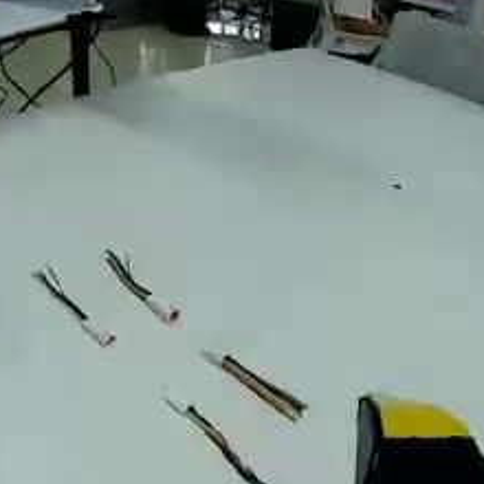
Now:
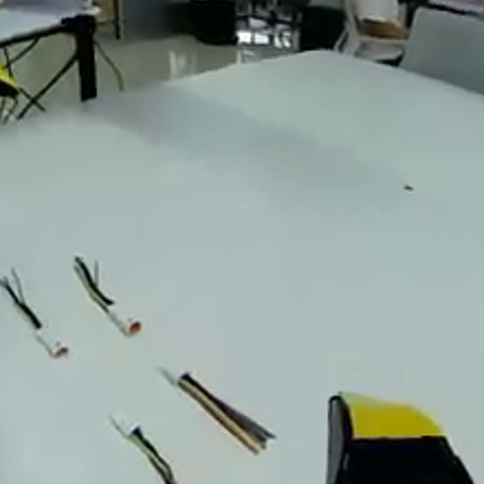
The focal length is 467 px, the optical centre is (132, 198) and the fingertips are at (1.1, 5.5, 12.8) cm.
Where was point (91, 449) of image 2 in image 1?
[146, 426]
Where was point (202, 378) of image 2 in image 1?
[239, 359]
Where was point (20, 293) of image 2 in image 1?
[59, 286]
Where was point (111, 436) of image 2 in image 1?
[165, 413]
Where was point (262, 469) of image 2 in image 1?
[303, 438]
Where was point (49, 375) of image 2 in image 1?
[98, 361]
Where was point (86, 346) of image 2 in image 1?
[131, 334]
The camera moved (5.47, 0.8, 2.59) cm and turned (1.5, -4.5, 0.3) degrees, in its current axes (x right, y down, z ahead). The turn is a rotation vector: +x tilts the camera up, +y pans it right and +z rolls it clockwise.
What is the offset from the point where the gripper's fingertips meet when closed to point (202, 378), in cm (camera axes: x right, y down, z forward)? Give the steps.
Same point in image 1: (239, 359)
Lens distortion: noticeable, but triangulation still works here
Without the rotation = (239, 359) rotated by (-1.5, 4.5, -0.3) degrees = (281, 376)
Shift in x = 281 - 202 = 79 px
Pixels from centre = 281 - 132 = 149 px
Depth = (focal length * move right - pixels from centre * move ahead) / shift = (467 * 5.47 - 149 * 2.59) / 79 = (2554.49 - 385.91) / 79 = 2168.58 / 79 = 27.5 cm
Right of the camera: about 4.3 cm
Down from the camera: about 11.3 cm
Offset = (right, down, depth) - fingertips = (4.3, 11.3, 27.5) - (1.1, 5.5, 12.8) = (3.2, 5.8, 14.7) cm
If I closed now, would that point be between the fingertips? no
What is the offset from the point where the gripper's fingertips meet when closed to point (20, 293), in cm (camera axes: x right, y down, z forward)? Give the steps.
Same point in image 1: (59, 286)
Lens distortion: small
Without the rotation = (59, 286) rotated by (-1.5, 4.5, -0.3) degrees = (96, 298)
Shift in x = 96 - 20 = 76 px
Pixels from centre = 96 - 132 = -36 px
Depth = (focal length * move right - pixels from centre * move ahead) / shift = (467 * 5.47 - (-36) * 2.59) / 76 = (2554.49 - (-93.24)) / 76 = 2647.73 / 76 = 34.8 cm
Right of the camera: about -8.6 cm
Down from the camera: about 7.4 cm
Offset = (right, down, depth) - fingertips = (-8.6, 7.4, 34.8) - (1.1, 5.5, 12.8) = (-9.7, 1.9, 22.0) cm
If I closed now, would that point be between the fingertips? no
